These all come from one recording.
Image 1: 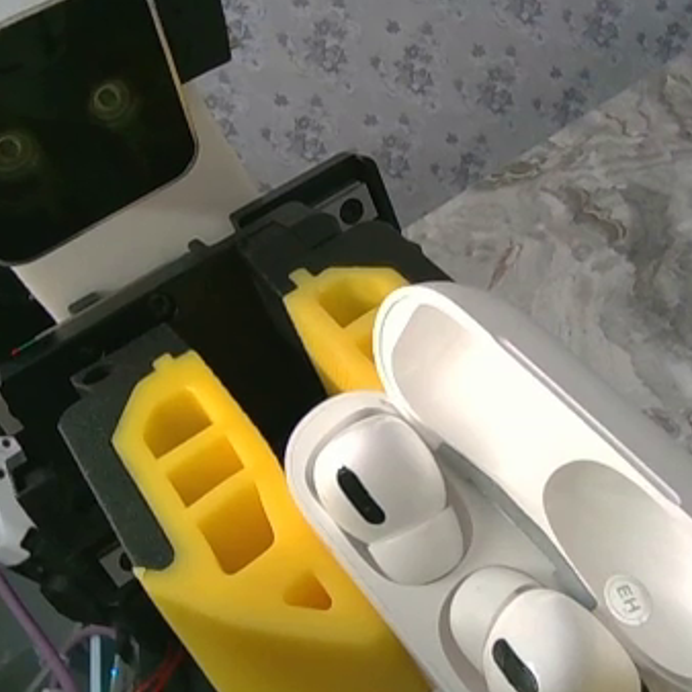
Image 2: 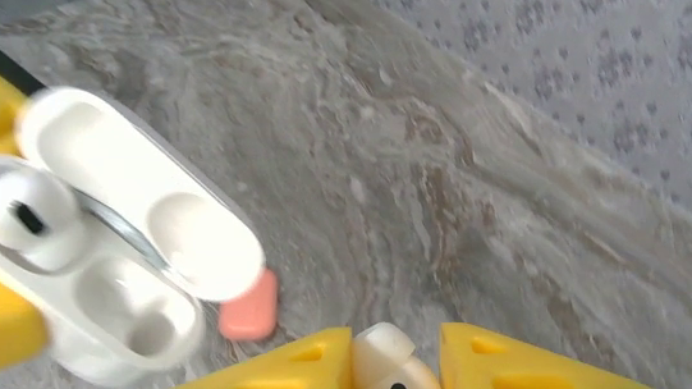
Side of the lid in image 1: right.
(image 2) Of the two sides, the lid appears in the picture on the left.
